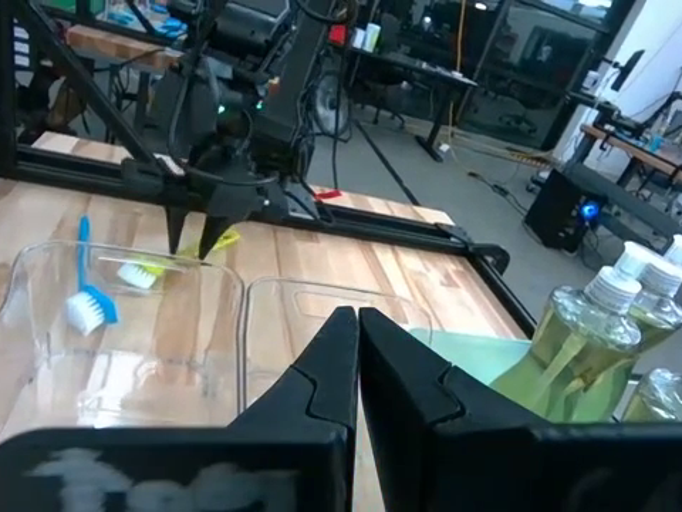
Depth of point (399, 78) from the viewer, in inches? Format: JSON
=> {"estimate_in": 179.4}
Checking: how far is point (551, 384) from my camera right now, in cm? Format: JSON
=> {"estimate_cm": 34.6}
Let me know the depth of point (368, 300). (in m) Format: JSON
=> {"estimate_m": 0.618}
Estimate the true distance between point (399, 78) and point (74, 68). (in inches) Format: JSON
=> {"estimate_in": 171.8}
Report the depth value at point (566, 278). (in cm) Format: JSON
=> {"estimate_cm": 327.6}
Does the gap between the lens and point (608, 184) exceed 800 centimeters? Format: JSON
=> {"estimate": false}
